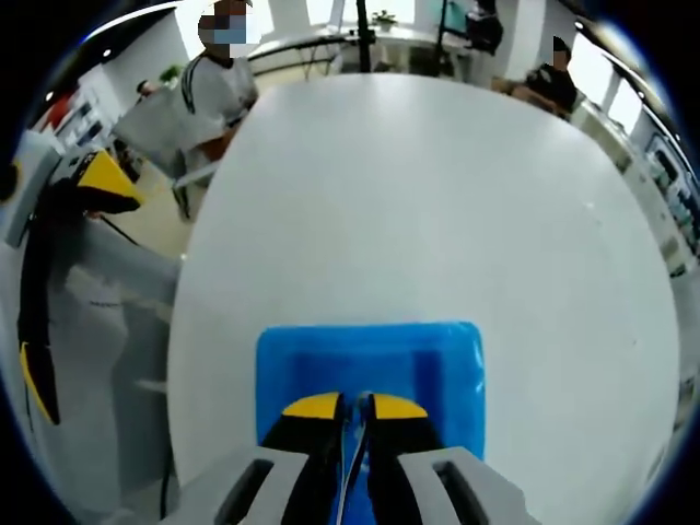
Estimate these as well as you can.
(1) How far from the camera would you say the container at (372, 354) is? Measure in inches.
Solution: 6.1 in
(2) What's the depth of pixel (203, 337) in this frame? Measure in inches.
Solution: 6.6 in
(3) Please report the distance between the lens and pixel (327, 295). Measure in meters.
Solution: 0.179 m
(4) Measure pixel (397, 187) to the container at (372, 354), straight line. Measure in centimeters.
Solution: 16.4 cm
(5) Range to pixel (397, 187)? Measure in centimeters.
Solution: 22.1 cm
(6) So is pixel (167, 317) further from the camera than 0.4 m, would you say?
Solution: no
